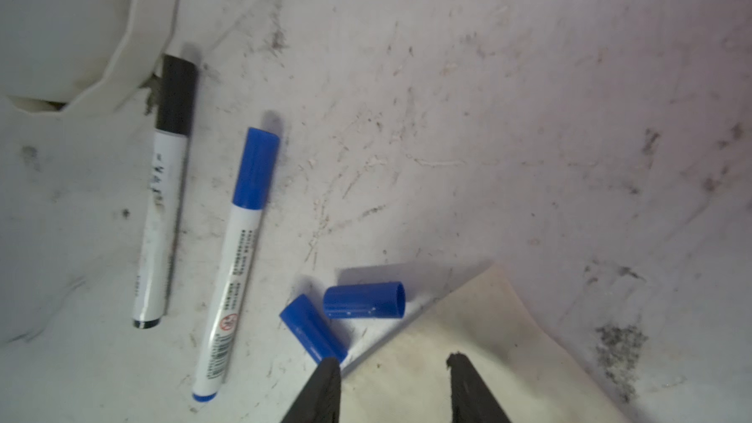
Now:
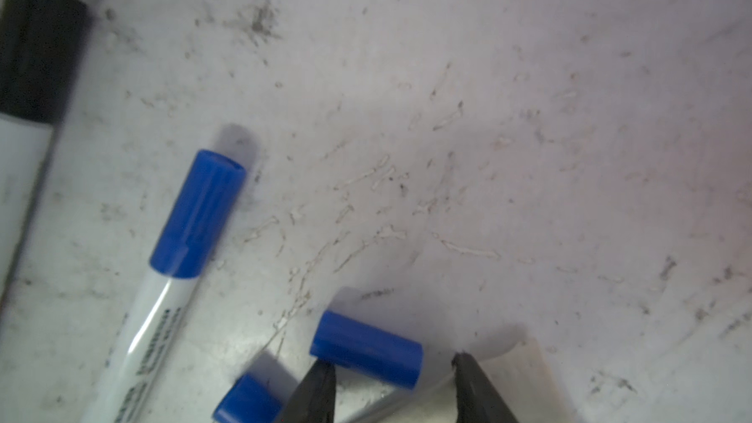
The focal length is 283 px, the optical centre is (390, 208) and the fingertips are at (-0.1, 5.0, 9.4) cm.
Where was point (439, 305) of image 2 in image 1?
[422, 213]
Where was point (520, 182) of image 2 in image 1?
[471, 95]
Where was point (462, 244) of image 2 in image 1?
[432, 159]
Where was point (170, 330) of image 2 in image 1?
[247, 246]
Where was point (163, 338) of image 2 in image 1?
[244, 251]
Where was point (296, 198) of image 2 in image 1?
[311, 150]
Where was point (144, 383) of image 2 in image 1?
[238, 282]
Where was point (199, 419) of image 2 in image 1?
[273, 316]
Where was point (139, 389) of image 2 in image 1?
[235, 285]
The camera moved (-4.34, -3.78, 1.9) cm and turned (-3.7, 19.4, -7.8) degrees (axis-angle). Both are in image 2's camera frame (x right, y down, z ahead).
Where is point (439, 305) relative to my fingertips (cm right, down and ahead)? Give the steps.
In image 1: (422, 213)
Lens distortion: small
Corrected for the turn = (422, 213) rotated by (3.7, -19.4, 7.8) degrees = (325, 192)
Disparity in x = 325 − 439 = -114 px
Pixels from centre = 325 − 390 = -65 px
Depth = (focal length × move right − pixels from centre × move ahead) / disparity = (283 × (-4.34) − (-65) × 1.9) / (-114) = (-1228.22 − (-123.5)) / (-114) = -1104.72 / (-114) = 9.7 cm
Right of the camera ≈ 1.7 cm
Down from the camera ≈ 3.1 cm
Offset = (right, down, depth) − fingertips = (1.7, 3.1, 9.7) − (-0.1, 5.0, 9.4) = (1.8, -1.9, 0.3) cm
Is that point where the fingertips would close? maybe
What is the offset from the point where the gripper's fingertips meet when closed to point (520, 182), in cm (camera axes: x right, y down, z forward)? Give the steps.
In image 1: (471, 95)
Lens distortion: small
Corrected for the turn = (471, 95) rotated by (3.7, -19.4, 7.8) degrees = (390, 84)
Disparity in x = 390 − 520 = -130 px
Pixels from centre = 390 − 390 = 0 px
Depth = (focal length × move right − pixels from centre × move ahead) / disparity = (283 × (-4.34) − 0 × 1.9) / (-130) = (-1228.22 − 0) / (-130) = -1228.22 / (-130) = 9.4 cm
Right of the camera = (x − centre x) × depth / focal length = (520 − 390) × 9.4 / 283 = 4.3 cm
Down from the camera = (y − centre y) × depth / focal length = (182 − 208) × 9.4 / 283 = -0.9 cm
Offset = (right, down, depth) − fingertips = (4.3, -0.9, 9.4) − (-0.1, 5.0, 9.4) = (4.4, -5.9, 0.0) cm
Is that point where the fingertips would close? no
